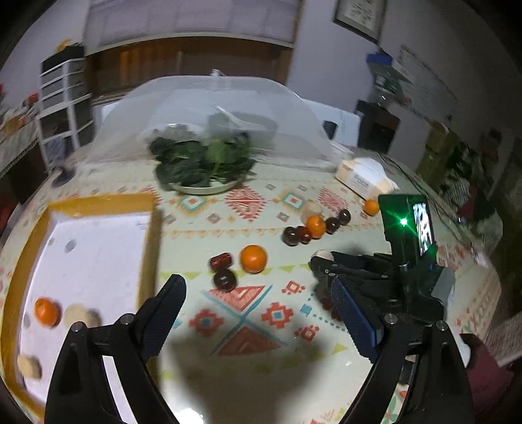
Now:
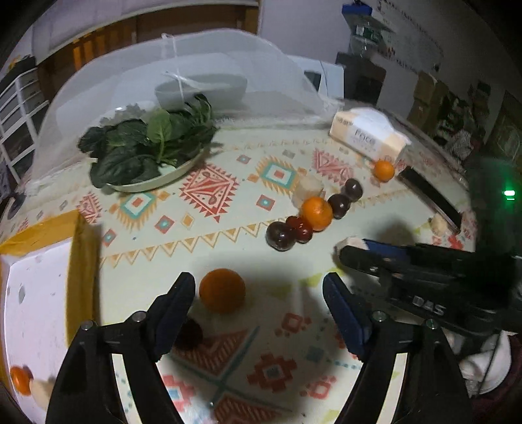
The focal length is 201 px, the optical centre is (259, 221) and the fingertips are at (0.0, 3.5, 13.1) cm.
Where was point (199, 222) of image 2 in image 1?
[239, 221]
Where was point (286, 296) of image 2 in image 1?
[290, 271]
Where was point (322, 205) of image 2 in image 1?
[319, 220]
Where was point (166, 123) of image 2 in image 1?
[221, 150]
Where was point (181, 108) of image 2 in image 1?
[230, 140]
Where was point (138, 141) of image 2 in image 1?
[200, 158]
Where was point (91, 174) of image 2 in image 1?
[157, 172]
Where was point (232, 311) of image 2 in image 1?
[257, 273]
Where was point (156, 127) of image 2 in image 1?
[214, 151]
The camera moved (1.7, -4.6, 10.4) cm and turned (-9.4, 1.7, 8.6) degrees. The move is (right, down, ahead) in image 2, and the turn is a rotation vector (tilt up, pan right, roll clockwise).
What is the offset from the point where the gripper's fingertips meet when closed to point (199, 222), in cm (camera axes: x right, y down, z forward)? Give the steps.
Match in image 1: (239, 221)
Lens distortion: small
Corrected for the turn = (239, 221) rotated by (9.4, -1.7, -8.6) degrees = (230, 191)
Disparity in x = 230 - 199 = 31 px
Pixels from centre = 230 - 259 = -29 px
Depth = (focal length * move right - pixels from centre * move ahead) / disparity = (201 * 1.7 - (-29) * 10.4) / 31 = (341.7 - (-301.6)) / 31 = 643.3 / 31 = 20.8 cm
Right of the camera ≈ -6.4 cm
Down from the camera ≈ 0.2 cm
Offset = (right, down, depth) - fingertips = (-6.4, 0.2, 20.8) - (0.0, 3.5, 13.1) = (-6.4, -3.3, 7.7) cm
If I closed now, would that point be between the fingertips? no
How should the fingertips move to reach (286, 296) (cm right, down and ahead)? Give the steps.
Match in image 1: (290, 271)
Lens distortion: small
Corrected for the turn = (290, 271) rotated by (9.4, -1.7, -8.6) degrees = (288, 232)
Disparity in y = 232 - 296 = -64 px
Pixels from centre = 232 - 221 = 11 px
Depth = (focal length * move down - pixels from centre * move ahead) / disparity = (201 * (-4.6) - 11 * 10.4) / (-64) = (-924.6 - 114.4) / (-64) = -1039 / (-64) = 16.2 cm
Right of the camera ≈ 2.3 cm
Down from the camera ≈ 6.4 cm
Offset = (right, down, depth) - fingertips = (2.3, 6.4, 16.2) - (0.0, 3.5, 13.1) = (2.3, 2.9, 3.1) cm
If I closed now, would that point be between the fingertips? no
